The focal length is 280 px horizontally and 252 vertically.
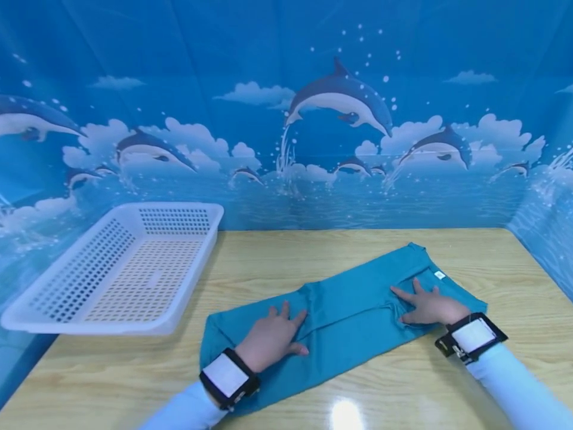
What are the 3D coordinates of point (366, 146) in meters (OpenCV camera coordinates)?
(0.156, -0.149, 0.539)

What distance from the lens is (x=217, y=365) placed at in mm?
396

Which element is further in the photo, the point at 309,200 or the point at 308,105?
the point at 309,200

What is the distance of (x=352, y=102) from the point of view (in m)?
0.478

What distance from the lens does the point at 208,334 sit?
53.5 cm

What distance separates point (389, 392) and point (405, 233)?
41.7 centimetres

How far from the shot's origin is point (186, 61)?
0.469m

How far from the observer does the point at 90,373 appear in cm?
50.8

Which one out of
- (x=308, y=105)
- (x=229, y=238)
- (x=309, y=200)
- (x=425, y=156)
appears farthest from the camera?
(x=229, y=238)

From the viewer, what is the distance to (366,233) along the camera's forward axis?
73.0cm

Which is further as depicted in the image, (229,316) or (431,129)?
(229,316)

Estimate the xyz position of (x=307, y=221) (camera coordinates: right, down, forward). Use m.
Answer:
(0.055, 0.018, 0.735)

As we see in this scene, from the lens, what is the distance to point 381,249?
26.36 inches

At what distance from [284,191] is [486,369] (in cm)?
50.1

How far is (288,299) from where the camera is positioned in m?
0.580

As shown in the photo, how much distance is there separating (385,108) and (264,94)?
8.22 inches

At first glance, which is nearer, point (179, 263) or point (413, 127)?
point (413, 127)

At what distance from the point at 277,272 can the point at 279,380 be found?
0.790 feet

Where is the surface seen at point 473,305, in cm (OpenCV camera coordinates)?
(36.8, 19.8, 51.6)

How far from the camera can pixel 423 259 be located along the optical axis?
24.82 inches

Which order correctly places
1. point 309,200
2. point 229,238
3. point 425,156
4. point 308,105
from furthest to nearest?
point 229,238, point 309,200, point 425,156, point 308,105

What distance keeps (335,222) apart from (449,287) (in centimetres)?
31.4

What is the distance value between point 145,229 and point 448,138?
0.740 meters
